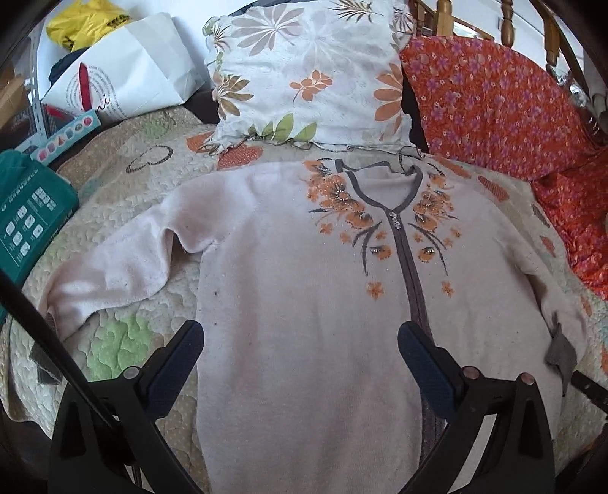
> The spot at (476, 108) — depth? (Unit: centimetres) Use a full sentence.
In camera coordinates, the spot at (476, 108) has a depth of 36.8 cm.
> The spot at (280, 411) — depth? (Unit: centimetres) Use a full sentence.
In camera coordinates, the spot at (280, 411) has a depth of 14.1 cm.
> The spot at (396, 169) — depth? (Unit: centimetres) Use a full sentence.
In camera coordinates, the spot at (396, 169) has a depth of 37.9 cm.
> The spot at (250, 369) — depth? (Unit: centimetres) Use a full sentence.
In camera coordinates, the spot at (250, 369) has a depth of 16.1 cm.
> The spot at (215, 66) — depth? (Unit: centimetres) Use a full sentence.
In camera coordinates, the spot at (215, 66) has a depth of 39.7 cm.
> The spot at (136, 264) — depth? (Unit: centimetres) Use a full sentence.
In camera coordinates, the spot at (136, 264) has a depth of 21.6 cm.
